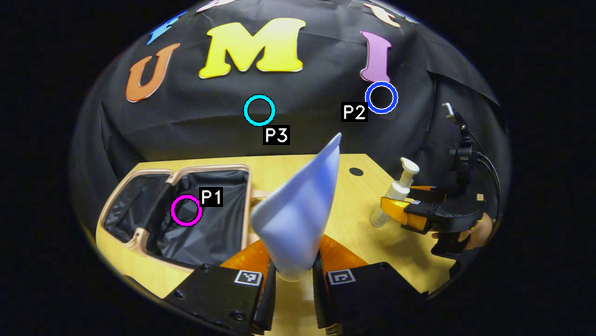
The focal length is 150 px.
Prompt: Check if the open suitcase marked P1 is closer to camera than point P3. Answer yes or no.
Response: yes

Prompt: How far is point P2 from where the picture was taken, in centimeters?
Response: Approximately 44.1cm.

